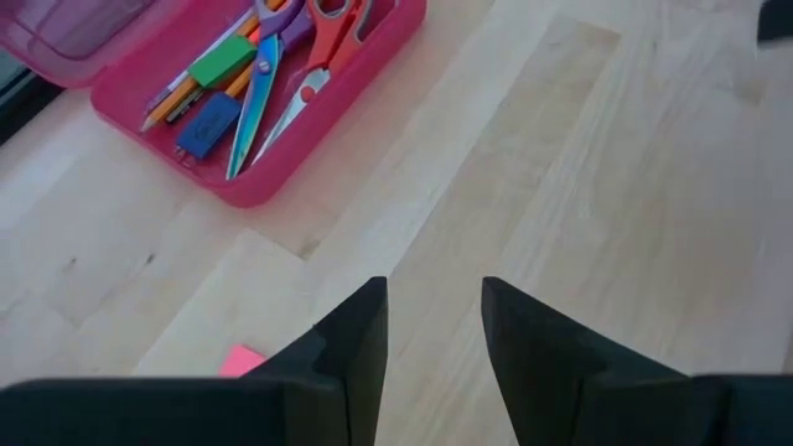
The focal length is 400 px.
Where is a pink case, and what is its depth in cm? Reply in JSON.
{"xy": [117, 45], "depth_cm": 27.4}
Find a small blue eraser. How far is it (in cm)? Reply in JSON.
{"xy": [207, 128], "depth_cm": 26.6}
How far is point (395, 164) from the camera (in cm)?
25.4
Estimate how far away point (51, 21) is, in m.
0.29
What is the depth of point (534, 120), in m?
0.26
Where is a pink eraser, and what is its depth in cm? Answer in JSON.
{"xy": [243, 359], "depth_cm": 20.9}
